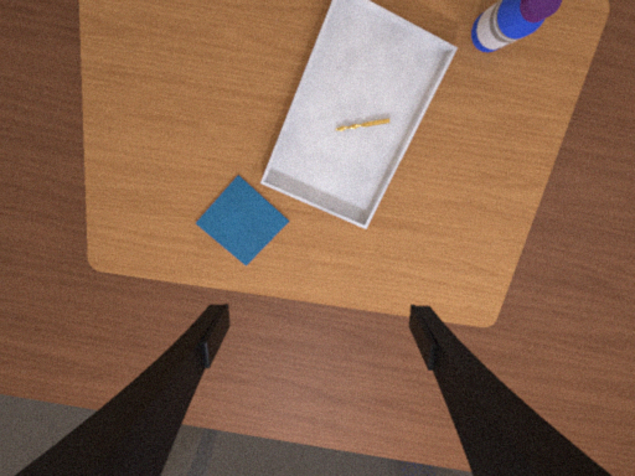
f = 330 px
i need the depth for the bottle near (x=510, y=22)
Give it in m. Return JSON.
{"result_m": 0.322}
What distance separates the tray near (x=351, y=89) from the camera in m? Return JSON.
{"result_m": 0.402}
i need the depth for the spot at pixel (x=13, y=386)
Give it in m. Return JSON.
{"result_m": 0.527}
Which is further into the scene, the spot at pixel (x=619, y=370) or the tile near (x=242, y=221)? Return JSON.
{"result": "spot at pixel (x=619, y=370)"}
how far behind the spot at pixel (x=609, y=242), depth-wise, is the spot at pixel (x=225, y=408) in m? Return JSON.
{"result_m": 0.077}
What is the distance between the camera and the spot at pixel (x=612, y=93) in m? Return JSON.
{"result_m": 0.411}
